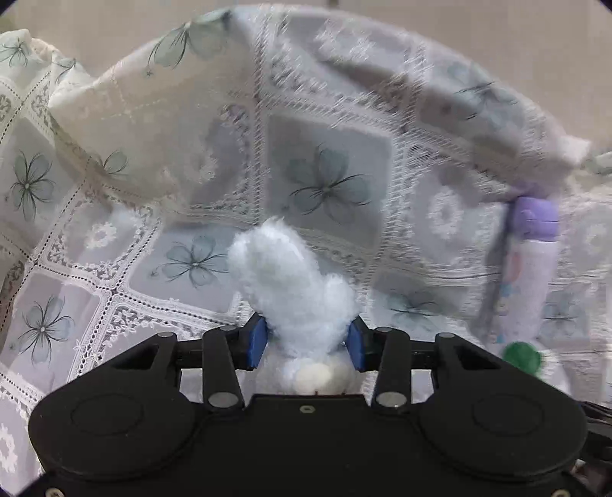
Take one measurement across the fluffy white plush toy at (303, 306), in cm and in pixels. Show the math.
Real size ≈ 4.6 cm
Edges: (262, 315), (355, 295)
Size in pixels = √((355 − 262)² + (315 − 295)²) = 95 px
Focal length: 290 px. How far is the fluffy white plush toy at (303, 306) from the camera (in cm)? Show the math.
Distance from the camera = focal length × real size ÷ size in pixels = 290 × 4.6 ÷ 95 = 14.0 cm
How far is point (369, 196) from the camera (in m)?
0.226
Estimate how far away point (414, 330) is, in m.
0.282
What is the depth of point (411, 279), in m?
0.277
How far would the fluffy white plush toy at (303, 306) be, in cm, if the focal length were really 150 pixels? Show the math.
Distance from the camera = focal length × real size ÷ size in pixels = 150 × 4.6 ÷ 95 = 7.3 cm
